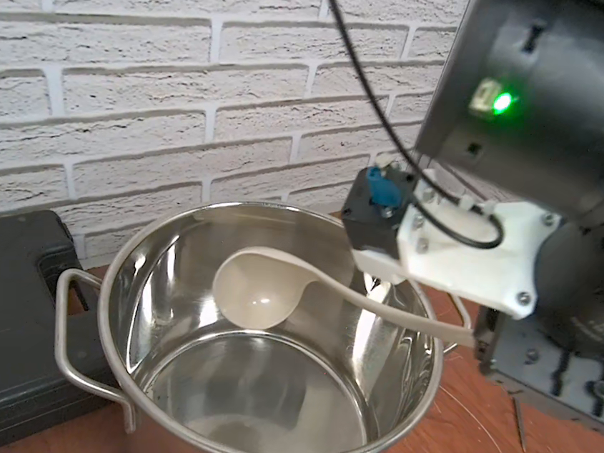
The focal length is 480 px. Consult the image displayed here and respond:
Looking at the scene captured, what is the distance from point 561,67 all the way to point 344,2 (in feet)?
1.792

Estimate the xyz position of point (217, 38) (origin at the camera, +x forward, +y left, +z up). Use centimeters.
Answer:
(57.9, 9.4, 18.9)

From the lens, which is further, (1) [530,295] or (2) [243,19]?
(2) [243,19]

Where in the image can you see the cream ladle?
(260, 295)

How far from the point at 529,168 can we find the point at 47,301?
441 millimetres

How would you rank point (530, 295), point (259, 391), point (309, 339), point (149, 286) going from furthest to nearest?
point (309, 339)
point (259, 391)
point (149, 286)
point (530, 295)

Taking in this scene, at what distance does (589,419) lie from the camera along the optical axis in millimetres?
208

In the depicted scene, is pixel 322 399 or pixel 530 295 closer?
pixel 530 295

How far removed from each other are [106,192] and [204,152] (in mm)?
131

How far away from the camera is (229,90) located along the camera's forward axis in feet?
2.041

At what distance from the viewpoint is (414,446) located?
483 mm

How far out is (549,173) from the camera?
15.3cm

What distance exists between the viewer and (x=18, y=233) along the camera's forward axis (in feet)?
1.684

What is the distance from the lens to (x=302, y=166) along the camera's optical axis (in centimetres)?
76.1

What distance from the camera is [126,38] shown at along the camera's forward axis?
0.524 meters

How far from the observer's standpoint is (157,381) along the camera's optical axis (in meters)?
0.445

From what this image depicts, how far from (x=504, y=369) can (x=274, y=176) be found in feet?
1.828

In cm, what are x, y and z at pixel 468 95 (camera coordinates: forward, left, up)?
(14.8, -4.9, 3.4)
